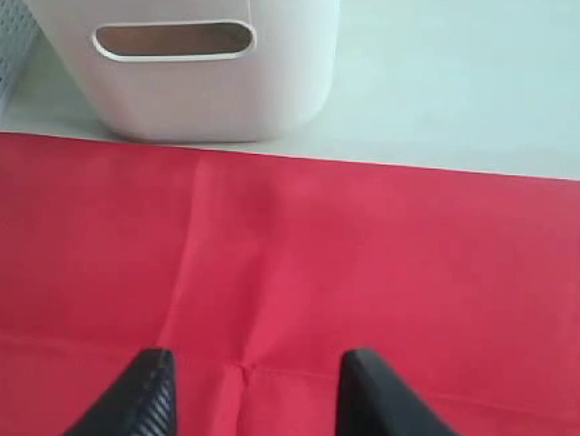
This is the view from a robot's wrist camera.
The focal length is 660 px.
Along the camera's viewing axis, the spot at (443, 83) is 0.42 m out.
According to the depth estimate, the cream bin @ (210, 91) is 0.36 m from the camera.
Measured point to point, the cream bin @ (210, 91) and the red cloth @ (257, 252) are 0.09 m apart.
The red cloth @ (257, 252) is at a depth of 0.37 m.
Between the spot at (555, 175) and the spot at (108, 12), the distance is 0.26 m.
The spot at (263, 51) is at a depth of 0.33 m.
